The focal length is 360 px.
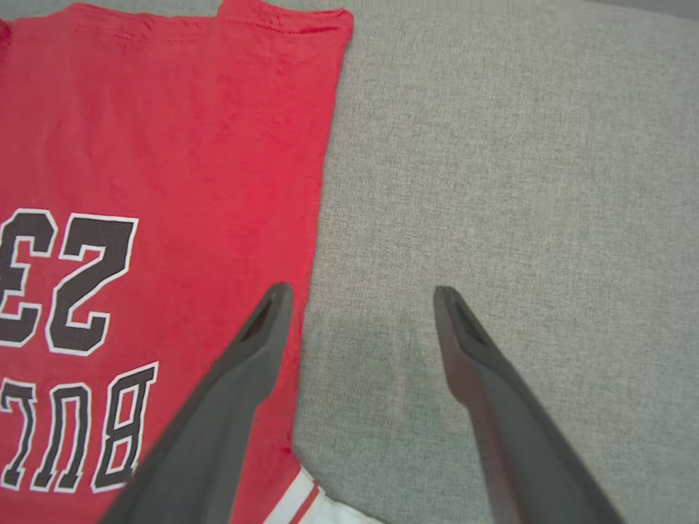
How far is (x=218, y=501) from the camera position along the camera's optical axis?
60 mm

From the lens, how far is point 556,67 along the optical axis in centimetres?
22.3

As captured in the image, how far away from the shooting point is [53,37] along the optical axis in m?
0.238

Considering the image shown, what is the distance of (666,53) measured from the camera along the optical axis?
8.99 inches

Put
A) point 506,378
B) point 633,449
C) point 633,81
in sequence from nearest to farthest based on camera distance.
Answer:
point 506,378, point 633,449, point 633,81

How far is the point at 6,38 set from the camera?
0.239 metres

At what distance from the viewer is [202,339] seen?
0.631ft

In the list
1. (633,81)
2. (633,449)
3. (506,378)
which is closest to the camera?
(506,378)

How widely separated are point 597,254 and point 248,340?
20.1cm

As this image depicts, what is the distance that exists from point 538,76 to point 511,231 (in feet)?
0.347

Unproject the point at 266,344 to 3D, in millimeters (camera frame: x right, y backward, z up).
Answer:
(-19, -83, -19)

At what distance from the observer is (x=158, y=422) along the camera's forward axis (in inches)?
7.39

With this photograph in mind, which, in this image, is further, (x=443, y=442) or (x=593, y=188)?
(x=593, y=188)

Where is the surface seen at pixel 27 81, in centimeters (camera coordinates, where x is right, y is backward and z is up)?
(-21.7, -22.9, 12.2)

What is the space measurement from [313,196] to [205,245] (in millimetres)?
67

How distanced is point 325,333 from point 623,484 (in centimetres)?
17.5

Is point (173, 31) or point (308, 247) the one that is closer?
point (308, 247)

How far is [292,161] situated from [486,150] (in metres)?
0.115

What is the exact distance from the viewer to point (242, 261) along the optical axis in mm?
199

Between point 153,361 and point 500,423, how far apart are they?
7.33 inches

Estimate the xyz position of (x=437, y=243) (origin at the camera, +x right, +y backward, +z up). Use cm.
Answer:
(5.0, -20.0, 1.0)

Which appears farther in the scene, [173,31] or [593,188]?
[173,31]

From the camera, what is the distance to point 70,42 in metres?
0.236
